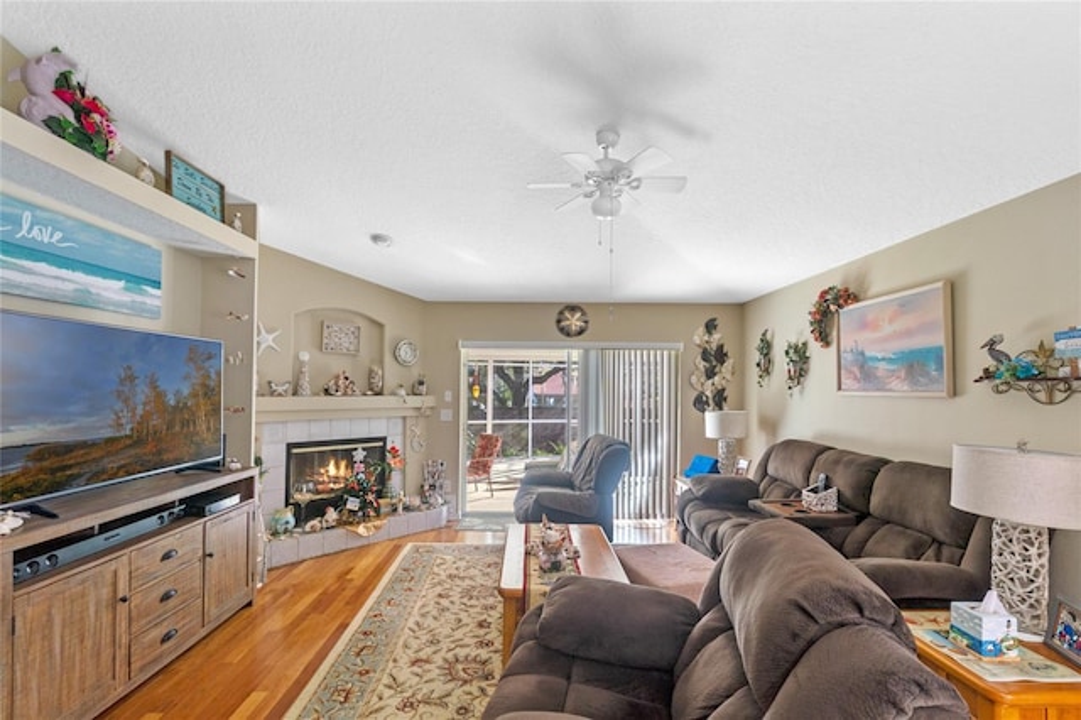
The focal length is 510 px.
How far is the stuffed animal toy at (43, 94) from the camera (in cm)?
197.7
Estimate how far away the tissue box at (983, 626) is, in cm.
166.5
